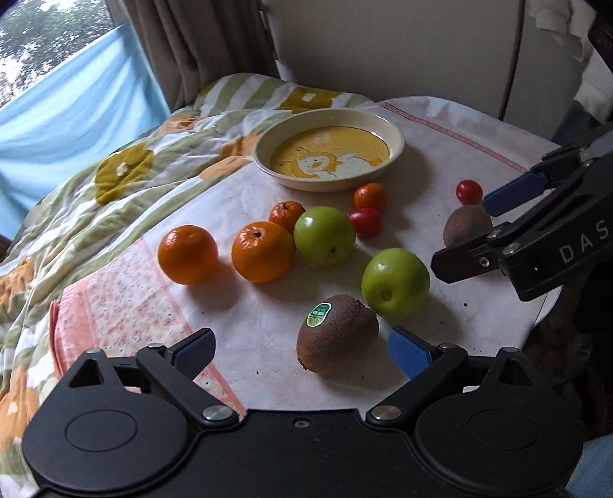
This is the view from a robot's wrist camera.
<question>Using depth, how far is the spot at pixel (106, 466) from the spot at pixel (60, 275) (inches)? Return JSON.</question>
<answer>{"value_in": 33.8}</answer>
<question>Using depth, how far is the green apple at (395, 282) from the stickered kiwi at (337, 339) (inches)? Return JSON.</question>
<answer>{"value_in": 2.2}</answer>
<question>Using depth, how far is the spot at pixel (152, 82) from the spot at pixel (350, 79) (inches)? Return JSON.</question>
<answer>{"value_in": 38.4}</answer>
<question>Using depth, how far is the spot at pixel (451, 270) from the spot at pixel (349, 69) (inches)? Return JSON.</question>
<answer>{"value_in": 47.7}</answer>
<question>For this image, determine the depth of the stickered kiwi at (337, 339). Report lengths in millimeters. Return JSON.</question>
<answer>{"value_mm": 187}</answer>
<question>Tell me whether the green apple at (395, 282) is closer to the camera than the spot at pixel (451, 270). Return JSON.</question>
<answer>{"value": false}</answer>
